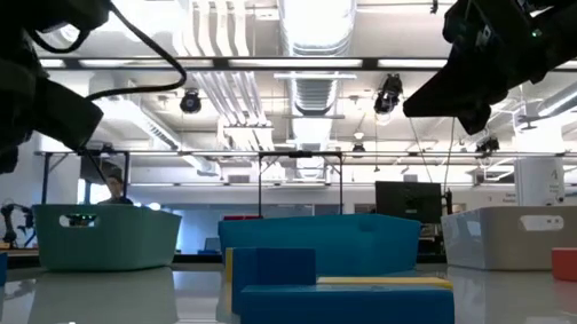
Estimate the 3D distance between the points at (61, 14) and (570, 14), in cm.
44.9
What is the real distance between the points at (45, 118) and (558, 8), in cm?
48.9
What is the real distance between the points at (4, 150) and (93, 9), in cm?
12.5
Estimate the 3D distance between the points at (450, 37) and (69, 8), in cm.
38.1
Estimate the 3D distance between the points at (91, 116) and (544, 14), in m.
0.441
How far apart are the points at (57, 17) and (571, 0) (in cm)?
46.3
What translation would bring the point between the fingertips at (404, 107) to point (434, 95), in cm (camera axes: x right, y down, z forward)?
2.5, -0.6, -2.1
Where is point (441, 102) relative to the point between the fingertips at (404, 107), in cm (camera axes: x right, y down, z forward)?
3.3, 0.0, -1.9
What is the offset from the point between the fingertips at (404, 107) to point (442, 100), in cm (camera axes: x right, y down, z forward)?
3.3, -0.1, -2.3
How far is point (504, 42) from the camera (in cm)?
30.5
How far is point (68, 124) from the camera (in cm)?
32.2
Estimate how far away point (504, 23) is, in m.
0.304
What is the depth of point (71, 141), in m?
0.348
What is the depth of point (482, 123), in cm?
44.8
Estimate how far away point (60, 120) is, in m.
0.320
